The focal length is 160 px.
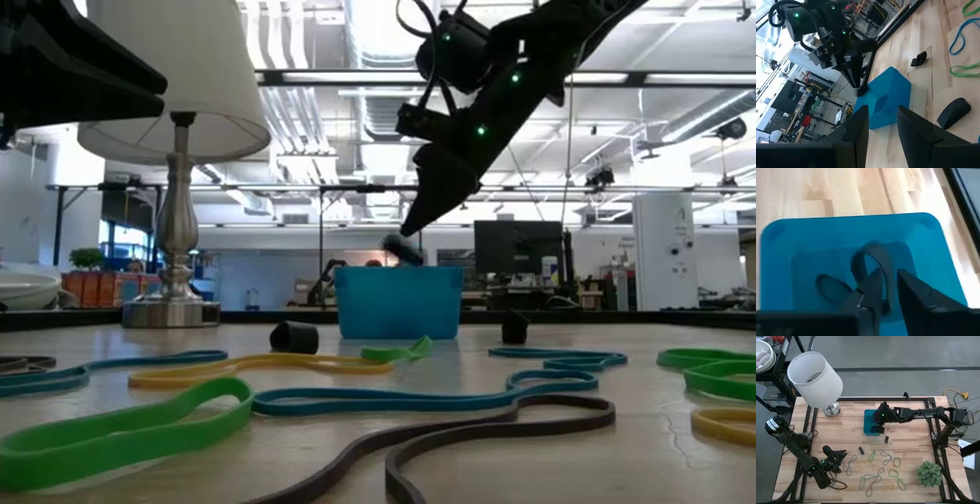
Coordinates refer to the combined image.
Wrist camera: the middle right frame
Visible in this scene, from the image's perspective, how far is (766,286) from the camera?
0.454ft

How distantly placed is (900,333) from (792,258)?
162 mm

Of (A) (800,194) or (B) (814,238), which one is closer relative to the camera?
(B) (814,238)

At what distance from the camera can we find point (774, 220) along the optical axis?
0.218 metres

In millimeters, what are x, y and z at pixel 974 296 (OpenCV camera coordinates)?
(164, 68, 243)

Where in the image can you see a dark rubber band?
(883,257)

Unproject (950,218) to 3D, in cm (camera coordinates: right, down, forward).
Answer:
(15.0, -6.0, 28.4)

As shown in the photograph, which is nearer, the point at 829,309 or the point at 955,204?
the point at 829,309

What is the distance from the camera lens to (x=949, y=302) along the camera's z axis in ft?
0.208

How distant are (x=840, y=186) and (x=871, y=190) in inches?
1.93

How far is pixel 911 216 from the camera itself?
7.38 inches

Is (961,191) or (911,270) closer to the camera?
(911,270)

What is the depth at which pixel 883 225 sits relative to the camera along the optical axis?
0.632ft

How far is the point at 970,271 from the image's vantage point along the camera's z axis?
25.6cm

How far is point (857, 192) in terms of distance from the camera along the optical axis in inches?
10.19

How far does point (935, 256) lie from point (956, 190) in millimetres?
183

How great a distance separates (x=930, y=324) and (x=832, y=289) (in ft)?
0.517

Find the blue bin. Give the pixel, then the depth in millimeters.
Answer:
(777, 239), 162 millimeters

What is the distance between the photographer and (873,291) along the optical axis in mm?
72
